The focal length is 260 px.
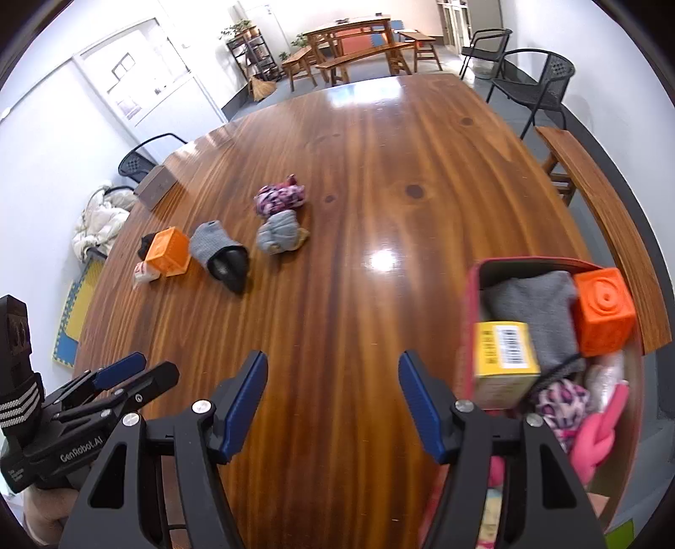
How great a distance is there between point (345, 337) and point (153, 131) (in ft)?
8.49

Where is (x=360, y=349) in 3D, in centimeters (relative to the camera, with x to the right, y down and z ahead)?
(2.6, 5.6, 22.9)

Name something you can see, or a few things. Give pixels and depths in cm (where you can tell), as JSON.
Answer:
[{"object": "yellow box", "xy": [504, 359], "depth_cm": 13.2}, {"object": "orange cube", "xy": [603, 311]}, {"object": "wooden bench", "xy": [603, 220]}, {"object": "red container", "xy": [471, 321], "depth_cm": 16.0}]

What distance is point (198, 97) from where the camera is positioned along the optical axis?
2.02 m

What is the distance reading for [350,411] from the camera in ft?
0.68

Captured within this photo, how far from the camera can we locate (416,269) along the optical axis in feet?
0.82

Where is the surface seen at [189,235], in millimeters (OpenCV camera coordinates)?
(-249, -91, 398)

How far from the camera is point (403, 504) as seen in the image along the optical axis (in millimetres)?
154

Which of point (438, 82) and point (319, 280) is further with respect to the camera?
point (438, 82)

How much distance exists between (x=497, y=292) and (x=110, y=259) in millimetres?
801

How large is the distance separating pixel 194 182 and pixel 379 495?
0.64 metres

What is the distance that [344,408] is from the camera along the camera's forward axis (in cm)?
20.9

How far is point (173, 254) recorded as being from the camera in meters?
0.33

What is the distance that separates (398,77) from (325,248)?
1.910 ft

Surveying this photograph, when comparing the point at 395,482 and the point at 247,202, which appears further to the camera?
the point at 247,202

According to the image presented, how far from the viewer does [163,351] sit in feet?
0.97

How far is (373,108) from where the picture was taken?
0.43m

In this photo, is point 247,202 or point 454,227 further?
point 247,202
